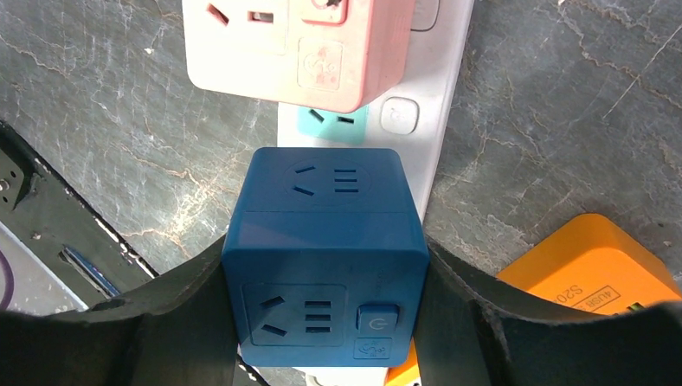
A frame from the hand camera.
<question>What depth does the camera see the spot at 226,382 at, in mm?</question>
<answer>111</answer>
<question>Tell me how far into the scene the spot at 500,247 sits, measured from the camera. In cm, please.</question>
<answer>20.3</answer>
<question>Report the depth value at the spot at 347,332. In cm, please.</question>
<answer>12.0</answer>
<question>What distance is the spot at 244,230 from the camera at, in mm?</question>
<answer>108</answer>
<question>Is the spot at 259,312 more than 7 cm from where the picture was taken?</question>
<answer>yes</answer>
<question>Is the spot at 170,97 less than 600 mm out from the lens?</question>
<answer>yes</answer>
